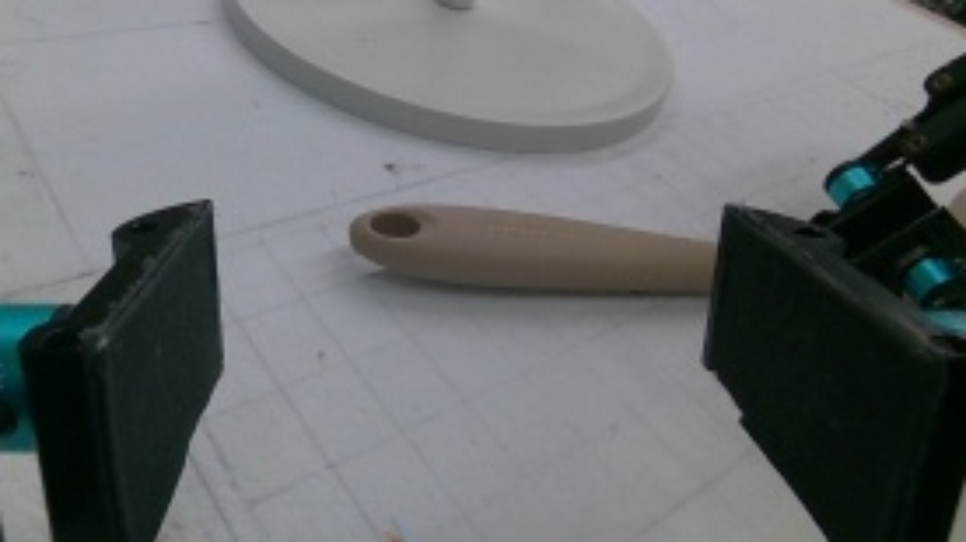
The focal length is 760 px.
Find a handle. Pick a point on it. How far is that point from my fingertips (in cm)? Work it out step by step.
Where the fingertips would meet: pixel (457, 267), depth ≈ 11.4 cm
Handle: pixel (477, 246), depth ≈ 21.2 cm
Forward = object depth − fingertip depth = 21.2 − 11.4 = 9.8 cm
Right of the fingertips ≈ 1.4 cm
Down from the fingertips ≈ 0.1 cm
Straight-line distance = √(forward² + right² + down²) = √(9.8² + 1.4² + 0.1²) = 9.9 cm
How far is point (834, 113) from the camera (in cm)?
37.8
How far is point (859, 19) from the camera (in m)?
0.511
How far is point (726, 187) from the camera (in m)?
0.299
